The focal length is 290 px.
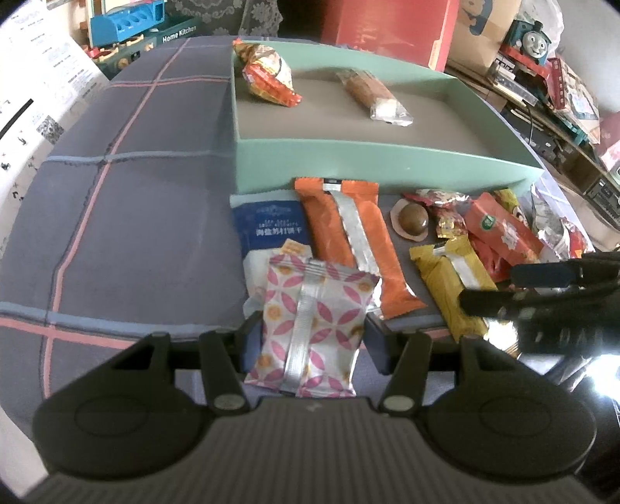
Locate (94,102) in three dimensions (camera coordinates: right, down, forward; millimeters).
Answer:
(-294, -197, 266)

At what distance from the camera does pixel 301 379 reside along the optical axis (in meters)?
0.133

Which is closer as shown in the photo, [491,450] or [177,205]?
[491,450]

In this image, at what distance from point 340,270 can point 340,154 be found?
0.100 metres

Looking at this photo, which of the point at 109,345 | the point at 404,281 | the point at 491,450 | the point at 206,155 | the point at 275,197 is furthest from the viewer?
the point at 206,155

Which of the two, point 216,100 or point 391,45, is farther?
point 391,45

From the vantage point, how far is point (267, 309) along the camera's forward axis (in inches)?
5.69

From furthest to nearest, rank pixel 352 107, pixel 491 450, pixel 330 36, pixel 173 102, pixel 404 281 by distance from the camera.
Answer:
1. pixel 330 36
2. pixel 352 107
3. pixel 173 102
4. pixel 404 281
5. pixel 491 450

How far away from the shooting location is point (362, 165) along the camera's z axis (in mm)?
220

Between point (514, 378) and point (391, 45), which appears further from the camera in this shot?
point (391, 45)

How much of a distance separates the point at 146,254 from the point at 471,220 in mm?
271

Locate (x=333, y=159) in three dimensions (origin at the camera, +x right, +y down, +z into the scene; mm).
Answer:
(15, -67, 209)

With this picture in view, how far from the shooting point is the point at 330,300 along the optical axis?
0.469 feet

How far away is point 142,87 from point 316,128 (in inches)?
10.04

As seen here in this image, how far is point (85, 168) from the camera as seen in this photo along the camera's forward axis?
205 mm

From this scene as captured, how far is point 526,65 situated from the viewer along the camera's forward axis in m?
0.584

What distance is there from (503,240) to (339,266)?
0.174 meters

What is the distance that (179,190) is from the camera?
214 mm

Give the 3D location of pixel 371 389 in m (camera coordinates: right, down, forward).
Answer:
(0.035, 0.084, 0.156)

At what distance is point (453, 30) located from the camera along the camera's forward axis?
55.9cm

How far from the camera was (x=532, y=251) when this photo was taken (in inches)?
8.41

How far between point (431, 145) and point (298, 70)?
0.209 metres

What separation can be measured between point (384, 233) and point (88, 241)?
0.222m
